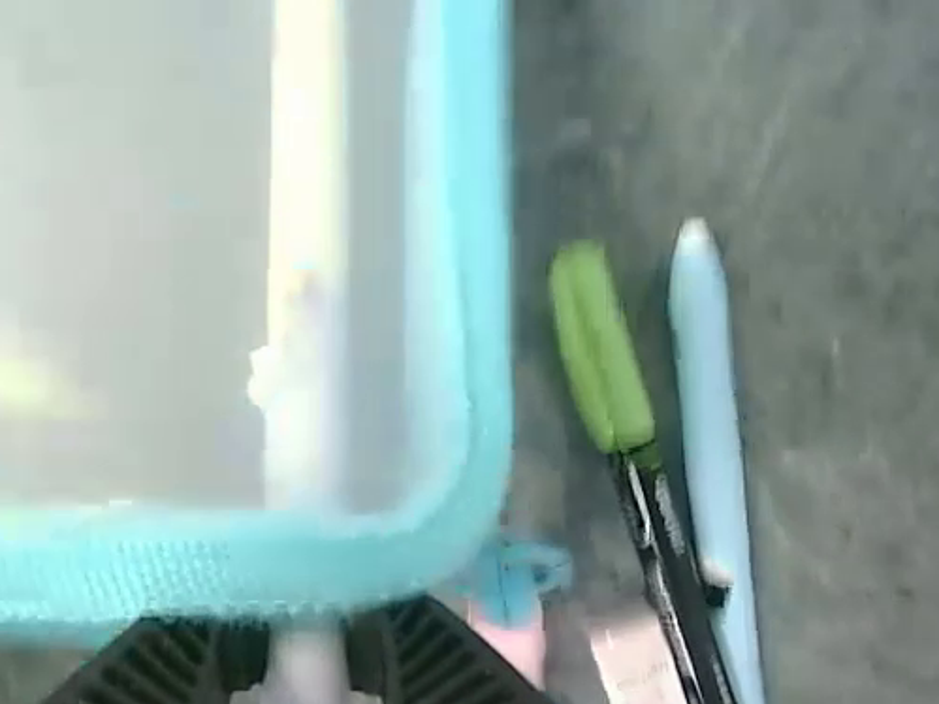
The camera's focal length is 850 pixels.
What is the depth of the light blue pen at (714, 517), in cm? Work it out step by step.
Real size ≈ 1.2 cm
Endpoints: (694, 519), (746, 514)
Apparent size = √((746 - 694)² + (519 - 514)²) = 52 px
Distance from the camera = focal length × real size / apparent size = 850 × 1.2 / 52 = 19.6 cm
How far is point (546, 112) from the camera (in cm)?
17.7
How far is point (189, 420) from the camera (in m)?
0.179
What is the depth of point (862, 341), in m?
0.182
